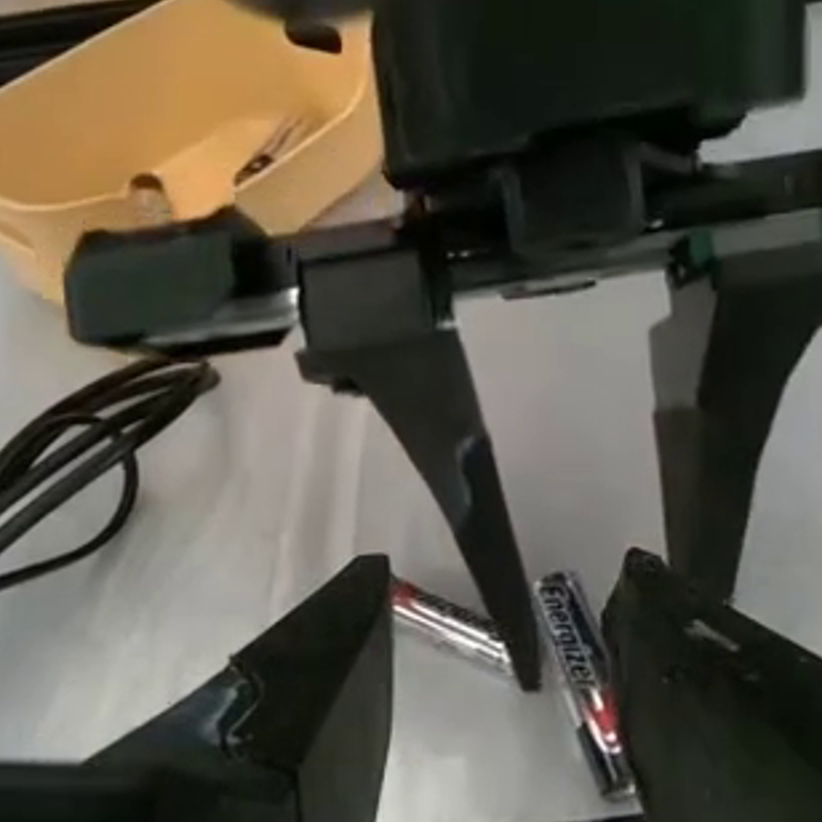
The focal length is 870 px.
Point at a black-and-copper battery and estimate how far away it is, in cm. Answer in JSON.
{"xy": [559, 596], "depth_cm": 20.3}
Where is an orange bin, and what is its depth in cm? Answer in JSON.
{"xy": [161, 102], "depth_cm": 36.0}
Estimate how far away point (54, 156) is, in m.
0.33
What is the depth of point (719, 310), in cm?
14.6
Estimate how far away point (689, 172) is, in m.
0.15
